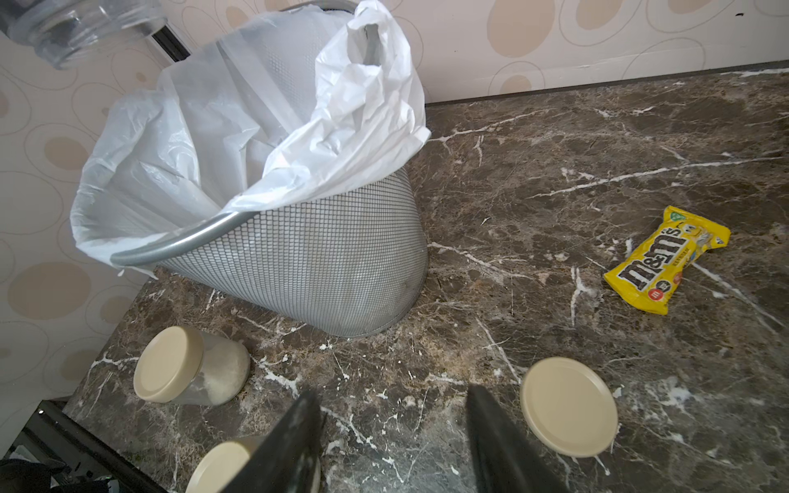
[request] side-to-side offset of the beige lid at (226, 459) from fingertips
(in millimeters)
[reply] 157 mm left, approximately.
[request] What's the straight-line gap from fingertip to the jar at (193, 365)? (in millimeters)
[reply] I'd put it at 354 mm.
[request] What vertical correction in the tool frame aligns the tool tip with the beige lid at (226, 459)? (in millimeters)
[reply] Move 193 mm down.
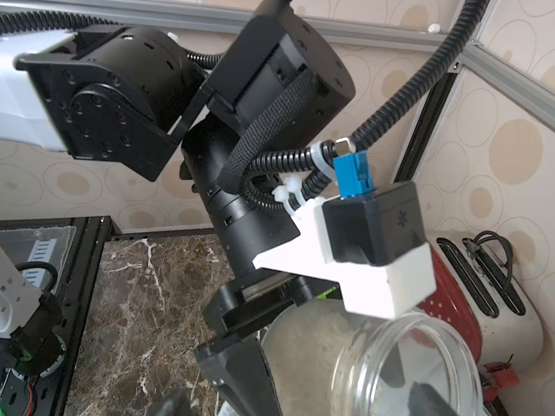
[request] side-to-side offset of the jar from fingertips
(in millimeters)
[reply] 19 mm right, approximately.
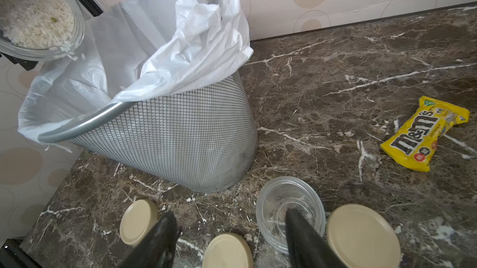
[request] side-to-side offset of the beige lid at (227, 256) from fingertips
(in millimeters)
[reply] 7 mm left, approximately.
